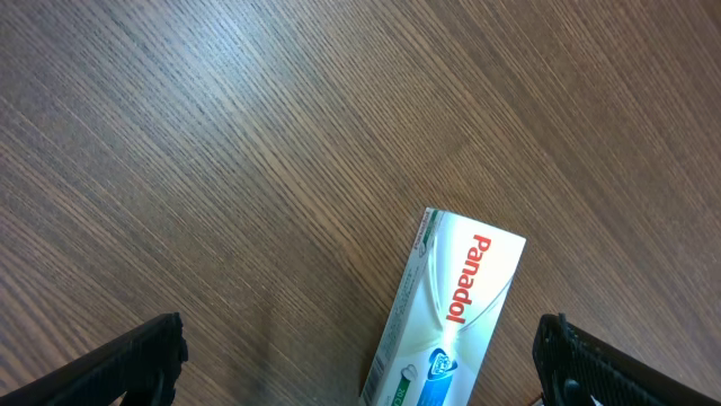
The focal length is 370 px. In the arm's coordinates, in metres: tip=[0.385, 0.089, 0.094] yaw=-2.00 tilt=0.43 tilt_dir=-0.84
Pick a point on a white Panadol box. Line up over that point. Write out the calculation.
White Panadol box: pixel (464, 258)
Spot straight below the gripper: (324, 253)
Gap right in the image ≈ 0.071 m
Gap up in the image ≈ 0.001 m
Image right, in the arm's axes = (cos(yaw), sin(yaw)) = (cos(-2.00), sin(-2.00)) = (-0.416, -0.909)
Image up, in the arm's axes = (-sin(yaw), cos(yaw)) = (0.909, -0.416)
Move = gap right × image right + gap up × image up = 0.071 × (-0.416, -0.909) + 0.001 × (0.909, -0.416) = (-0.029, -0.065) m
Goal = tip + move = (0.385, 0.089) + (-0.029, -0.065) = (0.356, 0.024) m
Distance to move = √((-0.029)² + (-0.065)²) = 0.071 m
Lined up to begin with (within 0.02 m)? 0.071 ≥ 0.02, so no
